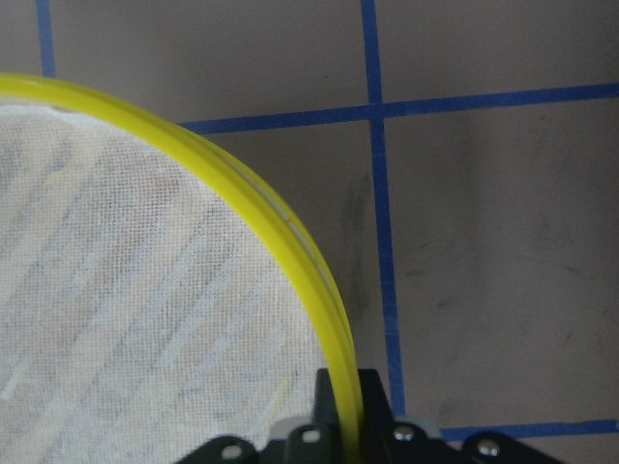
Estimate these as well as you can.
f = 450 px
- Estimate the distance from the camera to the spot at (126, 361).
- It's about 15.8 centimeters away.
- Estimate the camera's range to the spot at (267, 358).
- It's about 15.3 centimeters away.
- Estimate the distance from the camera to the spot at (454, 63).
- Its depth is about 31.6 centimeters.
